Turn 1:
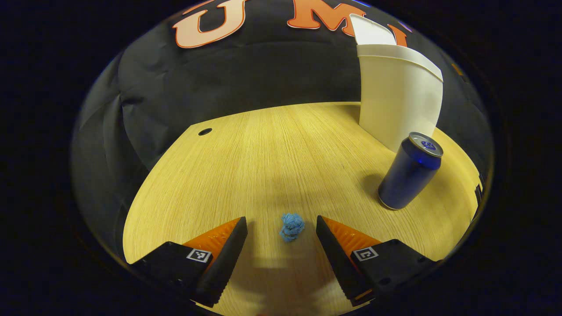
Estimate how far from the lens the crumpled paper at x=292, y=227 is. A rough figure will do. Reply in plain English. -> The depth is 145 millimeters.
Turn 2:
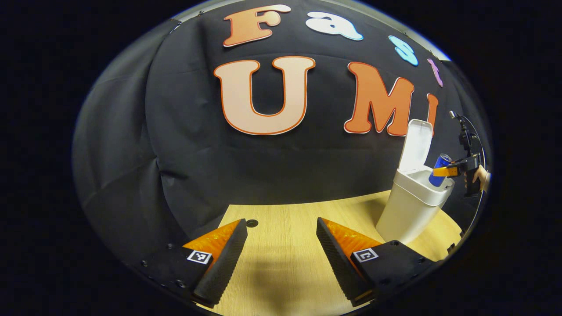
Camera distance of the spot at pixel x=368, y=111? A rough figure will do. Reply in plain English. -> Depth: 408 millimeters.
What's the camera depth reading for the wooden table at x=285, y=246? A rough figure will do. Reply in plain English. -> About 427 millimeters from the camera.
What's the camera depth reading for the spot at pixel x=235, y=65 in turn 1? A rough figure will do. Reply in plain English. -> Roughly 360 millimeters from the viewpoint.
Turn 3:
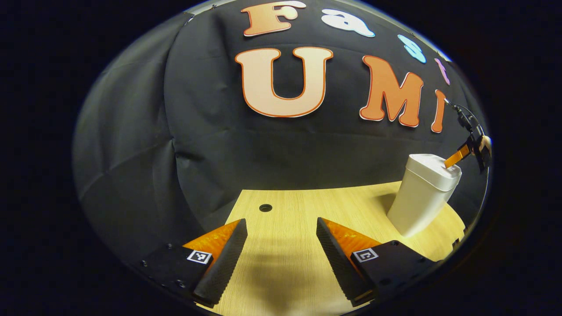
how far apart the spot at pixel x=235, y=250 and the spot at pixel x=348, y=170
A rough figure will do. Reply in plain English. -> Approximately 590 millimeters.
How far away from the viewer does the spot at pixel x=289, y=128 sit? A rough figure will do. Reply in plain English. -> Roughly 484 millimeters.
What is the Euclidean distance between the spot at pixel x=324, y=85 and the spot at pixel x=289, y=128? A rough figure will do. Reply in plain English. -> Looks like 216 millimeters.
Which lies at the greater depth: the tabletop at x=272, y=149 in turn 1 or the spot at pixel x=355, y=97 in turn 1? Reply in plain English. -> My answer is the spot at pixel x=355, y=97 in turn 1.
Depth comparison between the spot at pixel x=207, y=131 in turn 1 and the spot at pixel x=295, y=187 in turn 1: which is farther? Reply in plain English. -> The more distant is the spot at pixel x=207, y=131 in turn 1.
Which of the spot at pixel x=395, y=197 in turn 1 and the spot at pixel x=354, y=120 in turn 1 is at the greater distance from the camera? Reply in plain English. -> The spot at pixel x=354, y=120 in turn 1 is the farther one.
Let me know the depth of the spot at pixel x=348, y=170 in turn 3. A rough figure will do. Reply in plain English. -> Depth: 576 millimeters.
